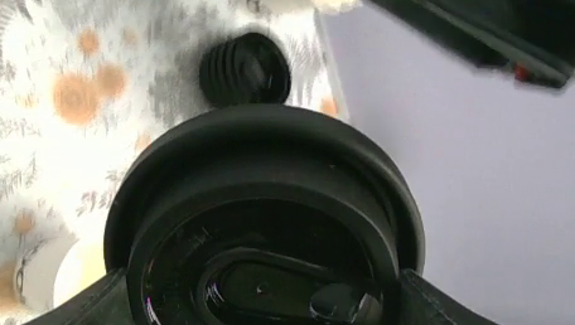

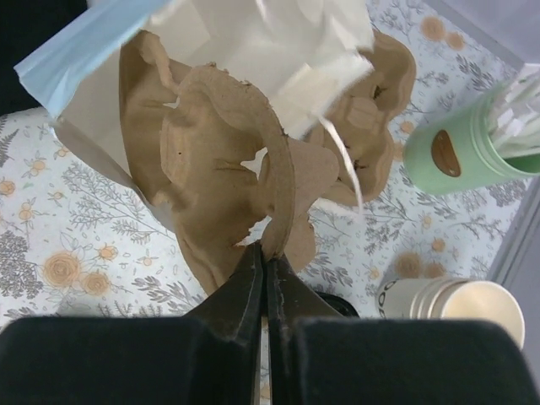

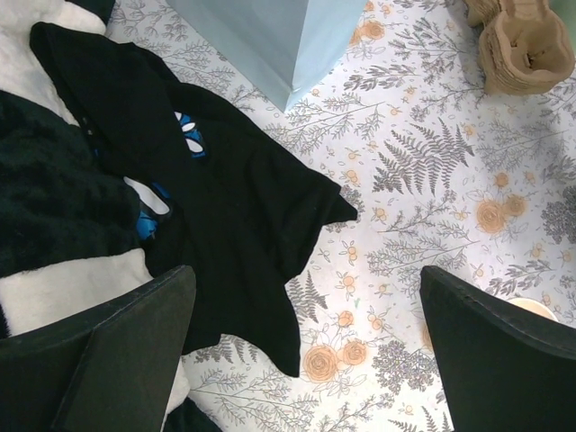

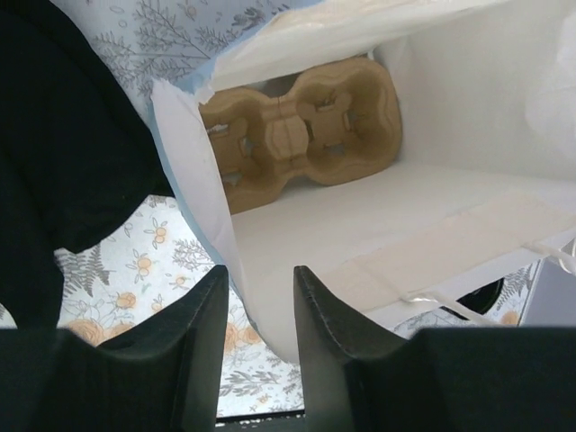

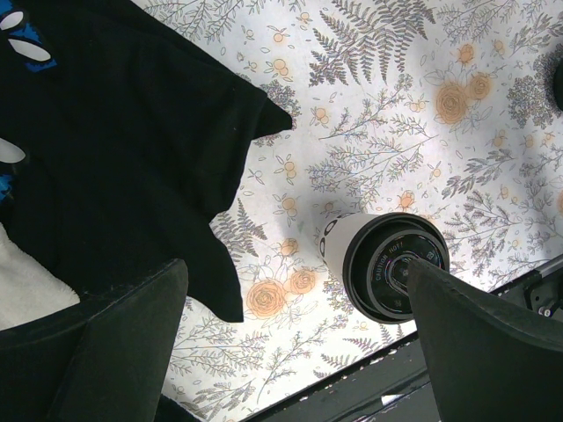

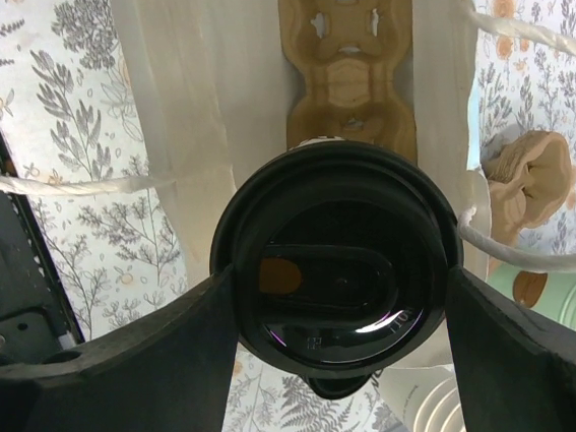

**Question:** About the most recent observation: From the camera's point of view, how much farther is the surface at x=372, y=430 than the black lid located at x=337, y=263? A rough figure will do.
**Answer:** It's 43 centimeters deeper.

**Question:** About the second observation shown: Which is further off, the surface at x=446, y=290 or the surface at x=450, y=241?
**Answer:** The surface at x=450, y=241.

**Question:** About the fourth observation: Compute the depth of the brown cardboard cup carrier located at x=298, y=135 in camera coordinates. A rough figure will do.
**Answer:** 37 centimeters from the camera.

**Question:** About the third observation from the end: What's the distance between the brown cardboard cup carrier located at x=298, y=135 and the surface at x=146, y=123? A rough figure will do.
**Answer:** Close to 14 centimeters.

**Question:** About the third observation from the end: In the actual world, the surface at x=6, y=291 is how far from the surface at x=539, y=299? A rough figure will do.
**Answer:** 73 centimeters or so.

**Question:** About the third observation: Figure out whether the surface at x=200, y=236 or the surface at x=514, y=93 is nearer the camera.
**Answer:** The surface at x=200, y=236, it seems.

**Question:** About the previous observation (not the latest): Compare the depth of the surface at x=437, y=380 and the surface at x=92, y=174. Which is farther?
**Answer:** The surface at x=92, y=174.

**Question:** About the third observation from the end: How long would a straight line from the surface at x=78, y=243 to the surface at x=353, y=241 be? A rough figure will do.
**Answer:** It's about 24 centimeters.

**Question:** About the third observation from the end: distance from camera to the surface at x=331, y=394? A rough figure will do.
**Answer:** It's 7 centimeters away.

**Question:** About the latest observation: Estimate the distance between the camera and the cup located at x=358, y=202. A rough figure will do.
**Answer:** That's 14 centimeters.

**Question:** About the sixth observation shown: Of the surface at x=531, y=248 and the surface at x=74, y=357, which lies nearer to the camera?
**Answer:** That's the surface at x=74, y=357.

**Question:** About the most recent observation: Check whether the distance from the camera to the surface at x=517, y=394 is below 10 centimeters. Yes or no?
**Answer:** Yes

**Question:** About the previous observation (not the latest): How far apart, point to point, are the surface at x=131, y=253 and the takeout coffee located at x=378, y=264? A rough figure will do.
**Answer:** About 20 centimeters apart.

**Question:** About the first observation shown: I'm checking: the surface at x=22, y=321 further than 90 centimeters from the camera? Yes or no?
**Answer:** No

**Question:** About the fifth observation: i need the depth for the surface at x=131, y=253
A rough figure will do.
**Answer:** Somewhere near 32 centimeters.

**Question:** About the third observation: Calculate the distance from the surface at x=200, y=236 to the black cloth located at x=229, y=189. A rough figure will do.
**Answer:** Estimated: 6 centimeters.

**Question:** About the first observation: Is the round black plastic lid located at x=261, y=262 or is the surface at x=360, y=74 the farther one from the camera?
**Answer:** I'd go with the surface at x=360, y=74.

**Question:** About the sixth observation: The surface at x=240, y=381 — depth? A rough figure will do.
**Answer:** 47 centimeters, roughly.

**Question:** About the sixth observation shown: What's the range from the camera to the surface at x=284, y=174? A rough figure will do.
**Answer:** The depth is 14 centimeters.

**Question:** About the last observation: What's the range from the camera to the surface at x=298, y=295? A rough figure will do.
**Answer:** Looks like 15 centimeters.

